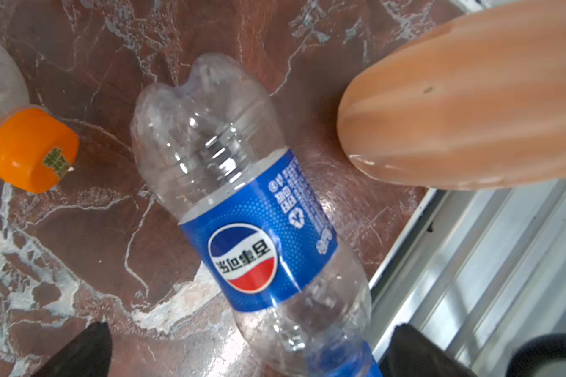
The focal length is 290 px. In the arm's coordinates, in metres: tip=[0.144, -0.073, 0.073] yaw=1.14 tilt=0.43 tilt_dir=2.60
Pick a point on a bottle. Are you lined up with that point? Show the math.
Bottle: pixel (246, 203)
Spot straight below the gripper: (246, 311)
Offset right in the picture ≈ -0.001 m
Offset up in the picture ≈ 0.040 m
Picture right, in the arm's axes = (cos(yaw), sin(yaw)) = (cos(1.14), sin(1.14)) = (0.418, 0.909)
Picture up, in the arm's axes = (-sin(yaw), cos(yaw)) = (-0.909, 0.418)
Move = offset right * picture right + offset up * picture up = -0.001 * (0.418, 0.909) + 0.040 * (-0.909, 0.418) = (-0.037, 0.016) m
Target = tip + move = (0.144, -0.073) + (-0.037, 0.016) = (0.107, -0.057) m
Distance to move = sqrt((-0.037)^2 + 0.016^2) = 0.040 m
Lined up (within 0.02 m)? 0.040 >= 0.02, so no
